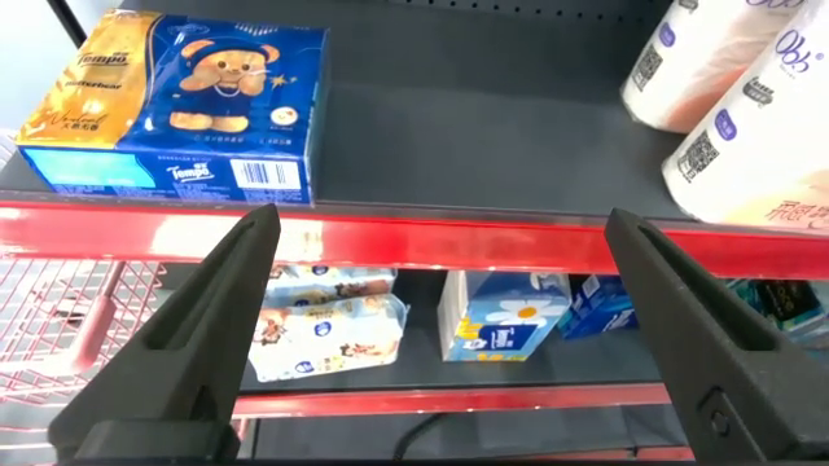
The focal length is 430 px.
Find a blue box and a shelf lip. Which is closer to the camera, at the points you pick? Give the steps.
Blue box: pixel (194, 104), depth ≈ 26.1 cm
Shelf lip: pixel (428, 241), depth ≈ 30.2 cm
Compare the depths: 26.1 < 30.2
Closer: blue box
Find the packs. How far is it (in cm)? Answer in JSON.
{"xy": [738, 117], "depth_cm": 27.0}
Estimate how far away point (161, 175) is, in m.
0.255
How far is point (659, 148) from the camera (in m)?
0.371
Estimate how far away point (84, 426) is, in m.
0.063
